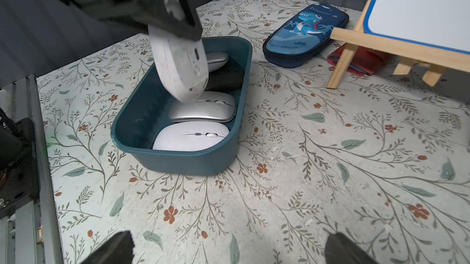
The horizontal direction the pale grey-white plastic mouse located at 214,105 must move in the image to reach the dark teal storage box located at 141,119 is left.
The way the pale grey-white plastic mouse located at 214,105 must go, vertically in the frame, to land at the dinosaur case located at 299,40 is up.
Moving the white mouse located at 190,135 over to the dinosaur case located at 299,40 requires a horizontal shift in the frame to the right.
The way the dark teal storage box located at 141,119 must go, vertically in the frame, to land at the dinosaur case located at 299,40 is up.
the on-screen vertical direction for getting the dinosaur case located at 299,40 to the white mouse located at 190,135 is down
